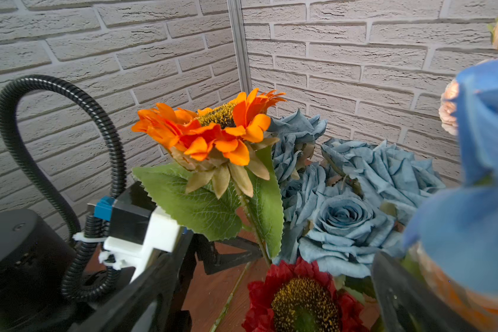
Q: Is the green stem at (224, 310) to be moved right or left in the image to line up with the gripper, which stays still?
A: right
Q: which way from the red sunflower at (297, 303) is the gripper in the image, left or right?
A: left
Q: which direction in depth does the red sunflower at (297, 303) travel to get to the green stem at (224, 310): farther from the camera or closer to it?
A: farther
